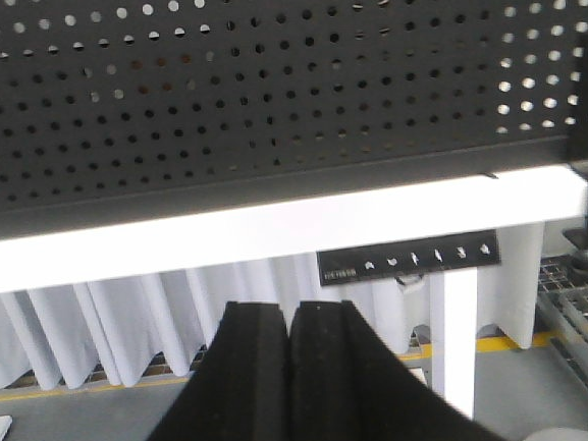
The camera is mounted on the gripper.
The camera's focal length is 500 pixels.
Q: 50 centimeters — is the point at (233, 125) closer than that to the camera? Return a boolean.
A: true
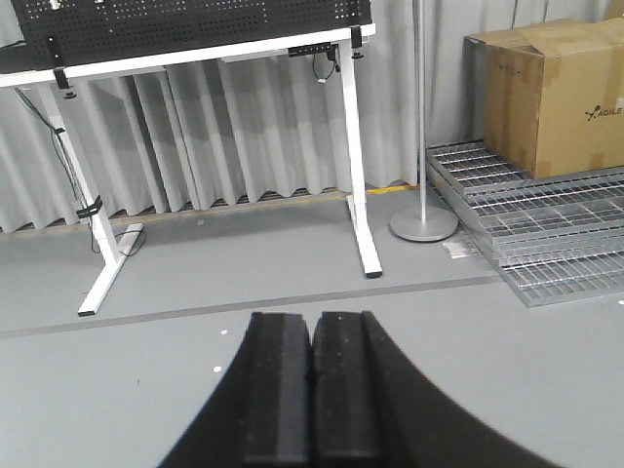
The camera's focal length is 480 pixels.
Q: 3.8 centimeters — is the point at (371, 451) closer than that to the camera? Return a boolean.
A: false
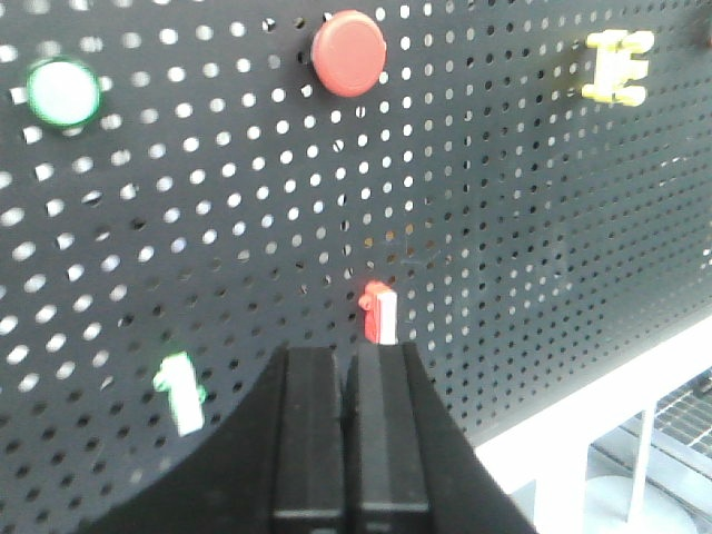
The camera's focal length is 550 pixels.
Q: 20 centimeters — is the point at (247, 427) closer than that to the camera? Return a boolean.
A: true
